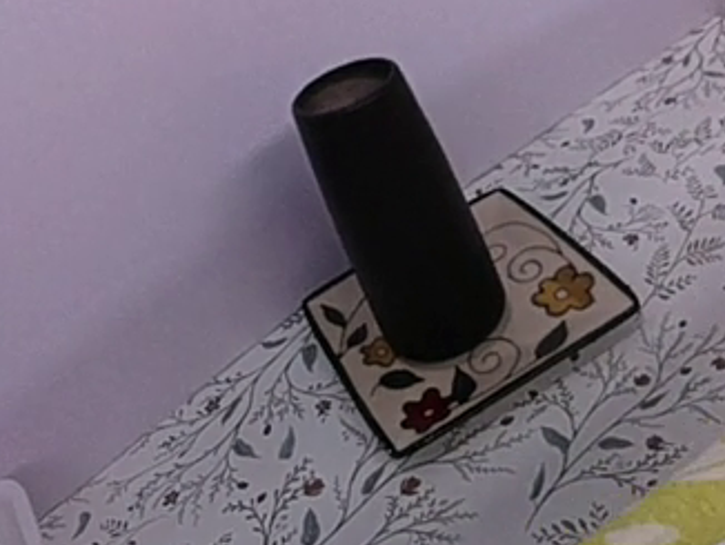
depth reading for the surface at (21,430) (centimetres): 57.2
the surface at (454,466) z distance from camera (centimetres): 49.5
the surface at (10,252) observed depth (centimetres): 52.1
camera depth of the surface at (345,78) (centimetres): 47.8
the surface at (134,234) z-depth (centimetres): 57.1
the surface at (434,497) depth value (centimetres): 48.2
